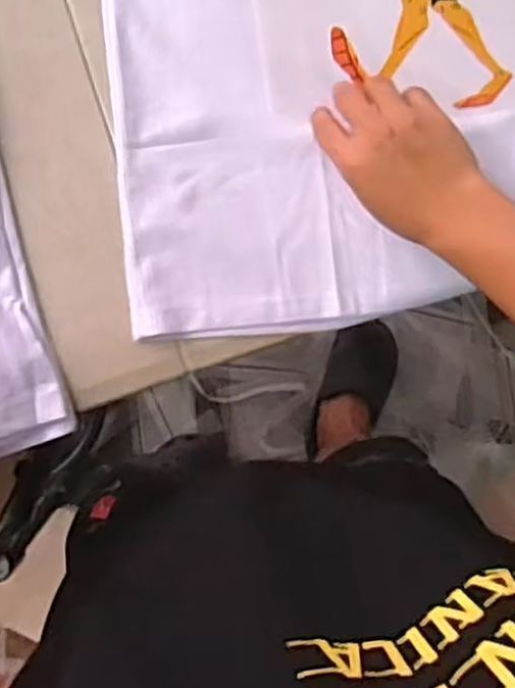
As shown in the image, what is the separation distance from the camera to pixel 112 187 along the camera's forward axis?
0.582 metres

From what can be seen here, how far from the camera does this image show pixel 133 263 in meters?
0.579

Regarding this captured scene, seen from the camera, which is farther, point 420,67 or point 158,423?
point 158,423

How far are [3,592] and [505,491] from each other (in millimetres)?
864

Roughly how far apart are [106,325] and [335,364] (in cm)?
76.3

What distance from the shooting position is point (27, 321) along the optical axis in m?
0.571

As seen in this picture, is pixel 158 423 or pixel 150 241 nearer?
pixel 150 241

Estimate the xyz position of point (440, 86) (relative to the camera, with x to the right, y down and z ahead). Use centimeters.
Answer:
(14.8, -21.0, 59.2)

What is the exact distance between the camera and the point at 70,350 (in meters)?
0.579

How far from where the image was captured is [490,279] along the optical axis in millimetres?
452

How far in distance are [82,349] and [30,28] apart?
0.840 feet

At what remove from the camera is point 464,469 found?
136.1 centimetres

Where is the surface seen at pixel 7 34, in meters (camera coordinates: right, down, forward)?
(-0.196, -0.244, 0.582)

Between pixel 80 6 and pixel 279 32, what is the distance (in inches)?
6.29

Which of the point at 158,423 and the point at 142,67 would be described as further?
the point at 158,423

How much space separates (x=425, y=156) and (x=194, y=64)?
0.210 metres

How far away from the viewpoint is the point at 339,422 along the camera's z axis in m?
1.212

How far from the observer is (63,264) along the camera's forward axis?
577mm

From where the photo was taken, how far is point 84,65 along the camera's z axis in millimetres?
585

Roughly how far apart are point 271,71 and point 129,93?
0.114 meters

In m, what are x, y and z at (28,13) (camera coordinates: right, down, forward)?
(-0.181, -0.262, 0.584)
